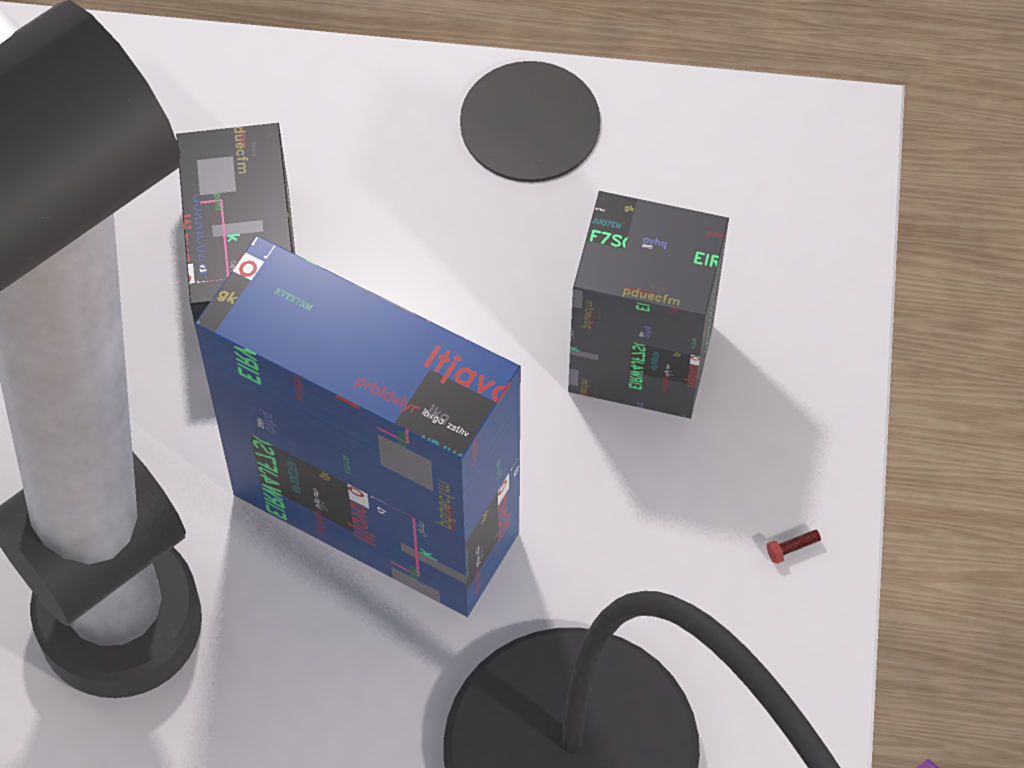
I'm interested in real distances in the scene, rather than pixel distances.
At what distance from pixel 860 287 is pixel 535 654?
0.326 metres

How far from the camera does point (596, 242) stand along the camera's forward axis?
1456mm

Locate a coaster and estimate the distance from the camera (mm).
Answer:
[530, 121], 1645 mm

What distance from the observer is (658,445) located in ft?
5.061

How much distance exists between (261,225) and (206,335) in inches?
7.77

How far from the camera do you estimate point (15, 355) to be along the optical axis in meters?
1.047

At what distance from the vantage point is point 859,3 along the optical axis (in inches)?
102.44

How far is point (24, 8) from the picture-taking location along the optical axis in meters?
1.691

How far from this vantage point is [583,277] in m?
1.446

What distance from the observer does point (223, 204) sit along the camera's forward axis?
1.531 meters

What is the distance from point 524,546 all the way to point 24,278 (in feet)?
1.976

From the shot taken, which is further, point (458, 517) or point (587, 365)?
point (587, 365)

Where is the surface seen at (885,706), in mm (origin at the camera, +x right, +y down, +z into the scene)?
(331, 286, 2253)

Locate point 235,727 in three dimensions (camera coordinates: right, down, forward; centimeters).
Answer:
(-15.9, 19.7, 146.0)

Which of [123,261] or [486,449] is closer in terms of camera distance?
[486,449]

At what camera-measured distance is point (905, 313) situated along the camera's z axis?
2436 millimetres

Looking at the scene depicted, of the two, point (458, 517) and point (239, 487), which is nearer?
point (458, 517)

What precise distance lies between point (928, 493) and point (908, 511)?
0.088 feet
